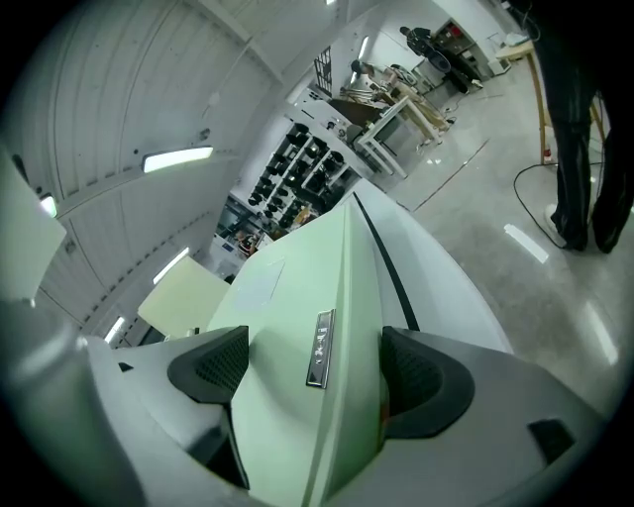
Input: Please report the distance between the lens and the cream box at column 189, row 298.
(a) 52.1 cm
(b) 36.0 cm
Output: b
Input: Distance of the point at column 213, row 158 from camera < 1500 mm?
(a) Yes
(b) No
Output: b
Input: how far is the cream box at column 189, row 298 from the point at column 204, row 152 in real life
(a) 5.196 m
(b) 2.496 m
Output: b
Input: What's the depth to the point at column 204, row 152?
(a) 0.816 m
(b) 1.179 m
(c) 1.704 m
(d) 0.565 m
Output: c
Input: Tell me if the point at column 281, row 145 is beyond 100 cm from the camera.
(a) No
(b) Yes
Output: b
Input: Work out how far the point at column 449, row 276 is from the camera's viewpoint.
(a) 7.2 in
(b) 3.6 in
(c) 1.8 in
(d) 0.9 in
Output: b
